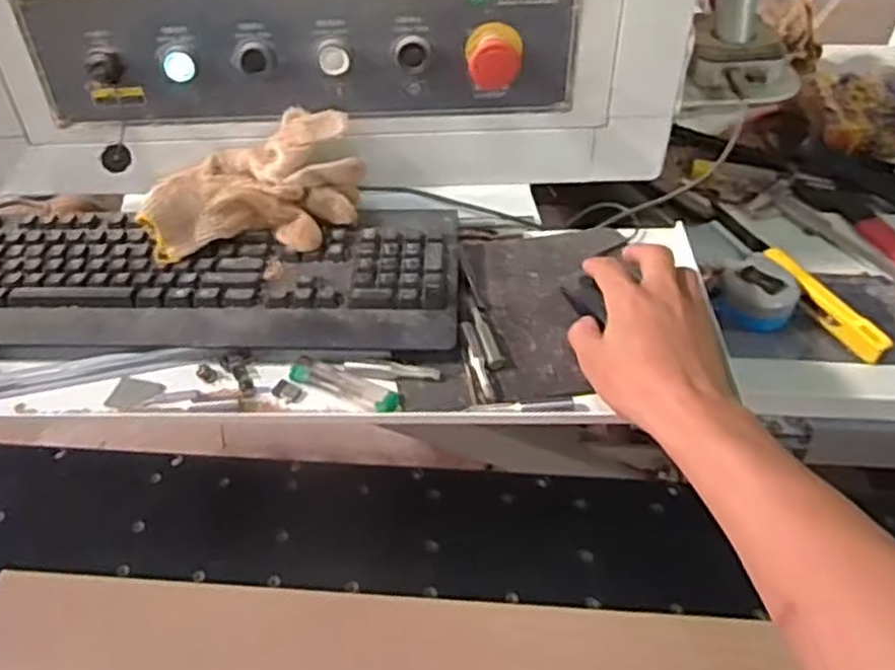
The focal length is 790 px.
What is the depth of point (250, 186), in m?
0.642
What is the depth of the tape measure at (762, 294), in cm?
75.3
